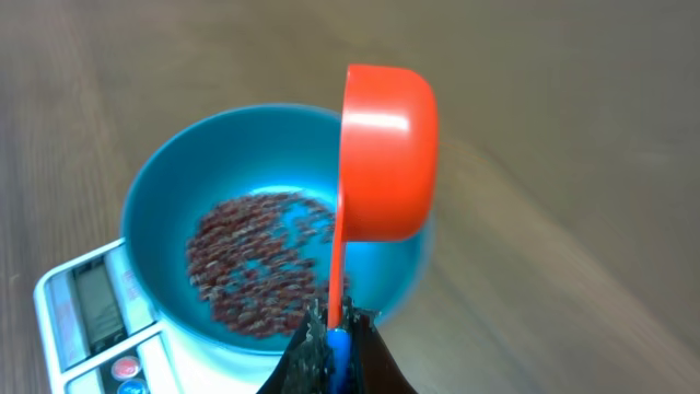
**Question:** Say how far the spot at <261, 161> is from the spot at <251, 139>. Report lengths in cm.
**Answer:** Just about 2.1 centimetres.

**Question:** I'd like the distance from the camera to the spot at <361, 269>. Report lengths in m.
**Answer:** 0.248 metres, roughly.

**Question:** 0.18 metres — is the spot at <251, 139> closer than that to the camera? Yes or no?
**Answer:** No

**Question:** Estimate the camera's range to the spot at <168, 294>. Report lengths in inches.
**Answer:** Roughly 7.7 inches.

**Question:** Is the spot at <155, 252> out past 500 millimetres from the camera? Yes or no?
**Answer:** No

